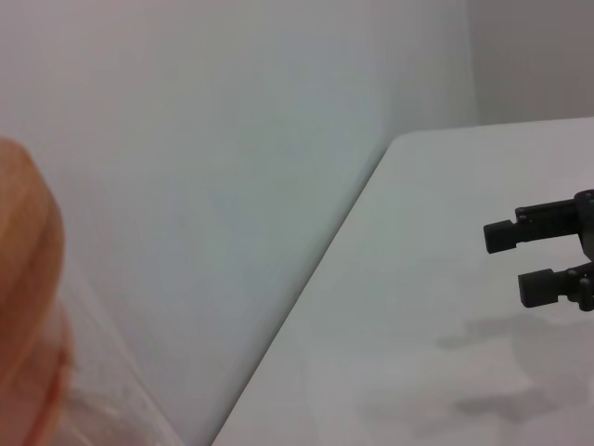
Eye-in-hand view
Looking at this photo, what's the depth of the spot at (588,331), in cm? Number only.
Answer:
43.2
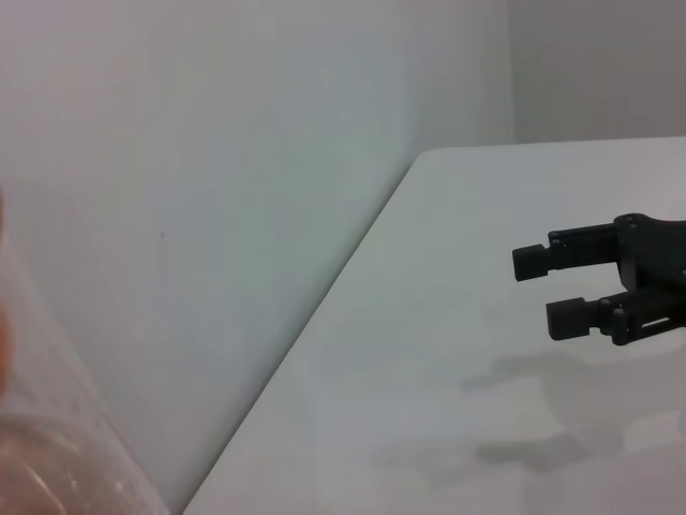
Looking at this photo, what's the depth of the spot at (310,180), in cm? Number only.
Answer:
57.1
